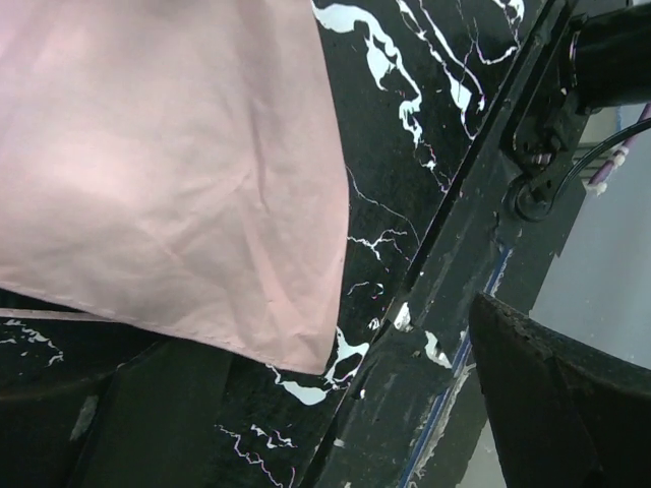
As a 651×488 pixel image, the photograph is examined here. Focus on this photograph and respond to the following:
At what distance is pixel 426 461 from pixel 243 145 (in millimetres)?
212

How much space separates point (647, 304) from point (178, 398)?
20.59 inches

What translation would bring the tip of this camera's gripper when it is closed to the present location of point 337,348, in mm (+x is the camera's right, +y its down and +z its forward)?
(-3, 31, 61)

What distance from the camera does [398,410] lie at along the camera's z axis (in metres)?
0.240

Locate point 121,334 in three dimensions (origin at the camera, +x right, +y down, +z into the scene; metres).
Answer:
(-0.069, 0.031, 0.154)

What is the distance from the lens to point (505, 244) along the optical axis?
0.282 metres

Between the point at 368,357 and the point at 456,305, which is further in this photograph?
the point at 456,305

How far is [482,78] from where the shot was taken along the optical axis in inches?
9.92

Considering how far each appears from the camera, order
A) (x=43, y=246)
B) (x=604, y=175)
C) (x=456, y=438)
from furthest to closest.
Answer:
(x=604, y=175) → (x=456, y=438) → (x=43, y=246)

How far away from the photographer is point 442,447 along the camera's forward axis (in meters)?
0.265

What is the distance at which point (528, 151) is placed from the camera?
278 millimetres

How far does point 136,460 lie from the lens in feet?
0.280

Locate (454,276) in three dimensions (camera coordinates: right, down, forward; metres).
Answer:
(0.076, 0.019, 0.255)

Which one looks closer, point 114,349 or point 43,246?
point 43,246

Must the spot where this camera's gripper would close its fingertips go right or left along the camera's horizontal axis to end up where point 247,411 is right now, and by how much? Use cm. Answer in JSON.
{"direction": "left", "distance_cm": 4.1}

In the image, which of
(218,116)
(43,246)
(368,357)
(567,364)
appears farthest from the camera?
(368,357)

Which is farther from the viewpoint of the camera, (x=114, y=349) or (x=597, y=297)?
(x=597, y=297)

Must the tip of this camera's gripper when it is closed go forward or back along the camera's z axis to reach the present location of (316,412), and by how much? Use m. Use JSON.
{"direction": "forward", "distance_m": 0.058}

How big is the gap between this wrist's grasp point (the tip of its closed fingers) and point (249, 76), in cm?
8.3

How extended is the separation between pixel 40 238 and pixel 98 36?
0.199 feet

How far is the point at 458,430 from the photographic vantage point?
271 millimetres

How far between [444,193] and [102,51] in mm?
174

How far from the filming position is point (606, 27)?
0.873 ft

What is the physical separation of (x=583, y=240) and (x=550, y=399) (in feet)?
1.031

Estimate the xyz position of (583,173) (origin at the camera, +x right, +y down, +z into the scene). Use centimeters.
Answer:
(20.6, -5.7, 33.6)

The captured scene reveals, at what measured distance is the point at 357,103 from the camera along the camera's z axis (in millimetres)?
203

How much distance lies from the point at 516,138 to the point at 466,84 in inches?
2.13
